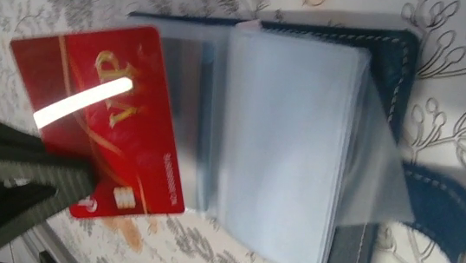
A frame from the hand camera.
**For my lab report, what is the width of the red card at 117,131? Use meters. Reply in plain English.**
The true width of the red card at 117,131 is 0.053 meters.

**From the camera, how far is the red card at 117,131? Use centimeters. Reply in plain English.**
Measured from the camera, the red card at 117,131 is 14.7 centimeters away.

